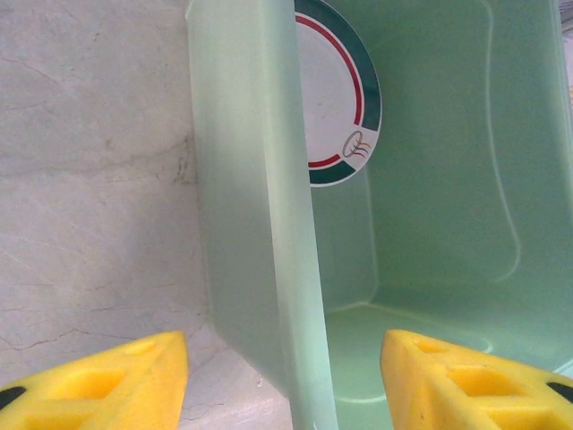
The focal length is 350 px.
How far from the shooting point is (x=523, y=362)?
0.762 feet

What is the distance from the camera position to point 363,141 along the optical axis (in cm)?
34.9

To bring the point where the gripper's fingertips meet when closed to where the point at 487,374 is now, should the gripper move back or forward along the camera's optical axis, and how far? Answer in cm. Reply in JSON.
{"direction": "back", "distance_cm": 2.3}

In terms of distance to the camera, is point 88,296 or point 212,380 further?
point 212,380

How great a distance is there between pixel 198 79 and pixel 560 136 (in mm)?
281

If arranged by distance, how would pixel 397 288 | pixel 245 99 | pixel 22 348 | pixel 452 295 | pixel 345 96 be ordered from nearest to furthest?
1. pixel 245 99
2. pixel 22 348
3. pixel 452 295
4. pixel 345 96
5. pixel 397 288

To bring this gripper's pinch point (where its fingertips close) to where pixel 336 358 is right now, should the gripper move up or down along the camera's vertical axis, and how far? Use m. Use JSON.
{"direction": "down", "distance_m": 0.067}

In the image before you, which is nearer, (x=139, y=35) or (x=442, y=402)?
(x=442, y=402)

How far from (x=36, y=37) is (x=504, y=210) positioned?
0.388 metres

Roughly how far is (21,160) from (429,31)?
366mm

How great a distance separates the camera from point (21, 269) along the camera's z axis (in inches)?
9.43

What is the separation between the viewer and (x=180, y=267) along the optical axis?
11.58 inches

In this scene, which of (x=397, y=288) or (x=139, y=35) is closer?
(x=139, y=35)

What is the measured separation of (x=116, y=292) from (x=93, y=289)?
16mm

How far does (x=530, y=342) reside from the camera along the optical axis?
25.6cm

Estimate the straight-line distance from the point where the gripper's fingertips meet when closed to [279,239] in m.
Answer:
0.049

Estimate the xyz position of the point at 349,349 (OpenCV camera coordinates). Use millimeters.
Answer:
(52, 102, 267)

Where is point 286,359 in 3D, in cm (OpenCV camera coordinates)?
(0.2, 5.5, 13.4)

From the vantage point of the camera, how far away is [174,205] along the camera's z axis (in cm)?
29.6

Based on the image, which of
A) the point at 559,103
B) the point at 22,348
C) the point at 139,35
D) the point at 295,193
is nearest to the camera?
the point at 295,193

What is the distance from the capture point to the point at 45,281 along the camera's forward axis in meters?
0.246

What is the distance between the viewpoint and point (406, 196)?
0.369 metres

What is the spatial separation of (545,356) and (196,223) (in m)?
0.278

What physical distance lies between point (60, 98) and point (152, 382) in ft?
0.866

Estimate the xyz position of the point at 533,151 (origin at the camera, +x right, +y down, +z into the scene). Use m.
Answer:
(0.197, -0.050, 0.272)

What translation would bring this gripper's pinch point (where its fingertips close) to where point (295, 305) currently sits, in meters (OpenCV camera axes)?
(0.004, -0.002, 0.038)

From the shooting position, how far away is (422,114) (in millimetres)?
349
